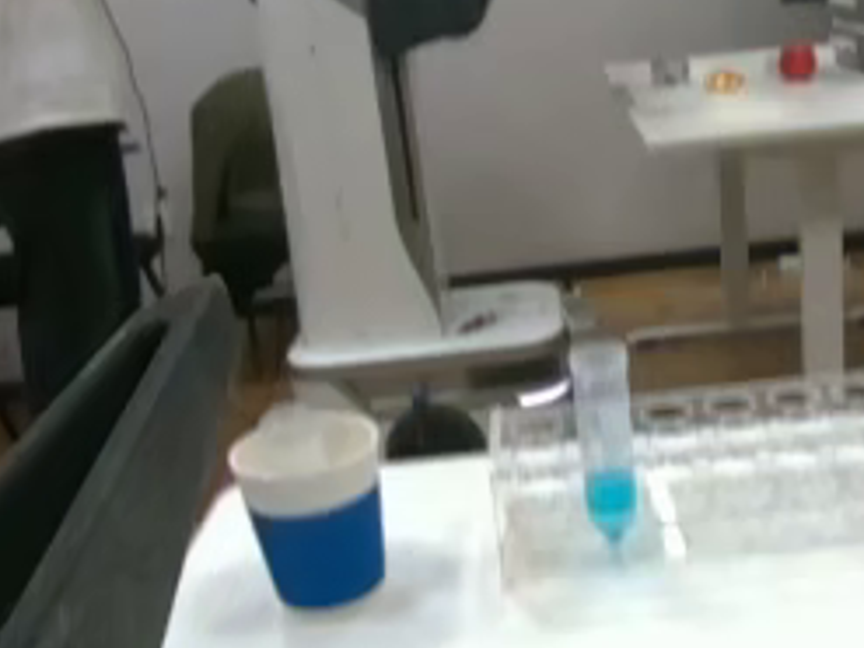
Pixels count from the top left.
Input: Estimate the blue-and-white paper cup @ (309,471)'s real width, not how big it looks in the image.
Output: My estimate is 2.5 in.
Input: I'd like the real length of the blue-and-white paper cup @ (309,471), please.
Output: Around 4.2 in long.
